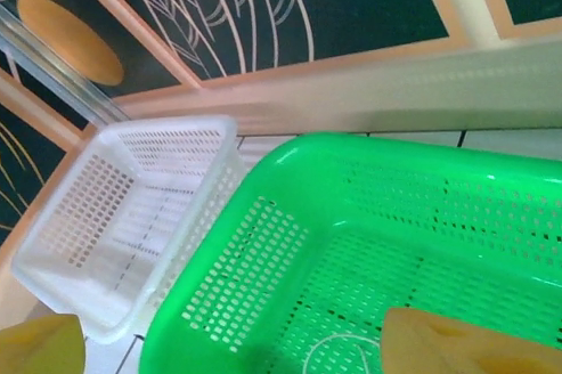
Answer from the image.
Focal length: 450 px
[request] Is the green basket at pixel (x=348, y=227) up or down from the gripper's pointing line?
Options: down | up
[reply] down
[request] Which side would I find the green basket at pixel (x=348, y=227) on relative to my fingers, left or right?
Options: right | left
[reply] right
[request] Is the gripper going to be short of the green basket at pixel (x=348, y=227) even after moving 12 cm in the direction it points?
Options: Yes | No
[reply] Yes
